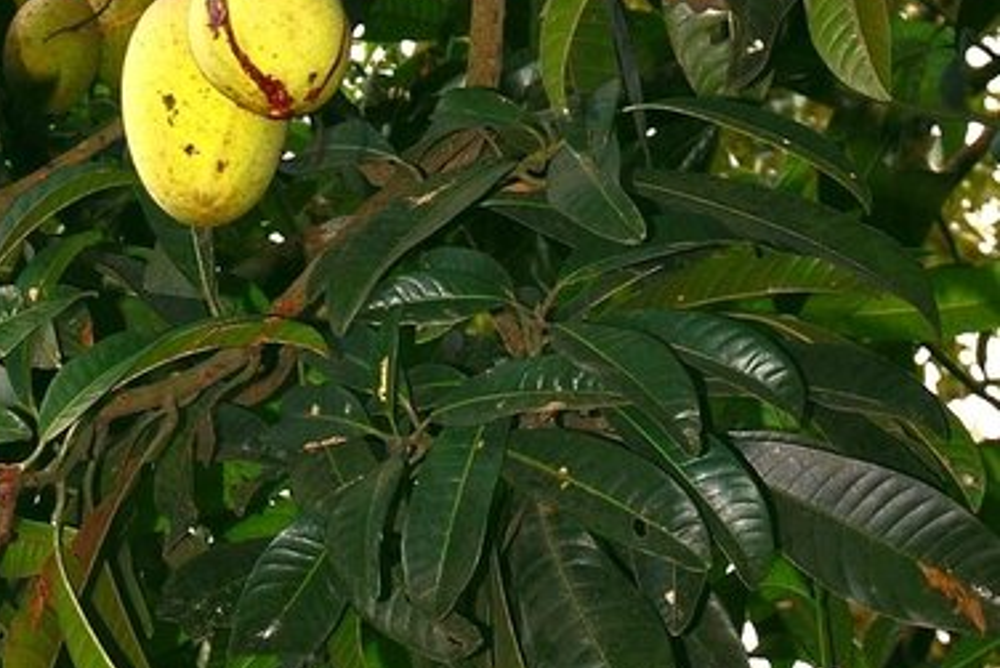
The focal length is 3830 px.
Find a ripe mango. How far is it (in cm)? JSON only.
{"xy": [190, 126], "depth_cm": 170.9}
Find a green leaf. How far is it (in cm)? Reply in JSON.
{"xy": [607, 666], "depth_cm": 165.6}
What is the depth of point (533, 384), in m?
1.64
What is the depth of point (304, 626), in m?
1.75
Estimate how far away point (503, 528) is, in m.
1.74
